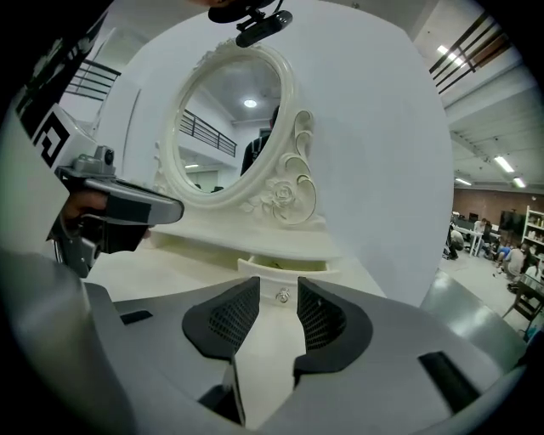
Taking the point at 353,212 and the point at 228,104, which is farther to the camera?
the point at 228,104

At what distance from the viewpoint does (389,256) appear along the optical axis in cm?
31.2

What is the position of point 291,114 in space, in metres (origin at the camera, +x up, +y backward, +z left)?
(0.261, -0.275, -0.040)

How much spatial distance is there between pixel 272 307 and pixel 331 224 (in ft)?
0.808

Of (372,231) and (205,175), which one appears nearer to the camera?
(372,231)

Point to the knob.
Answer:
(282,295)

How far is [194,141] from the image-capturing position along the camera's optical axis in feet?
9.205

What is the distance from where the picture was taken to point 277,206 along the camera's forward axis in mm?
328

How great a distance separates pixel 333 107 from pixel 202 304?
1.473 feet

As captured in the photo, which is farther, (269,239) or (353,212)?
(353,212)

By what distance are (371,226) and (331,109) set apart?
34.0 centimetres

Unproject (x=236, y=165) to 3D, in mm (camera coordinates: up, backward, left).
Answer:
(1620, -3802, 1223)

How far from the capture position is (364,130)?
26.5 cm

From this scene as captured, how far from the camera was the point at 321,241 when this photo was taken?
265mm

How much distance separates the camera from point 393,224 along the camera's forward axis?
295 millimetres

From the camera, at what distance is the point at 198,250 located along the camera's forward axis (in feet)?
1.219

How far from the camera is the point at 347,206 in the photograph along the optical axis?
1.026ft

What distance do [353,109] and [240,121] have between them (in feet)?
14.256
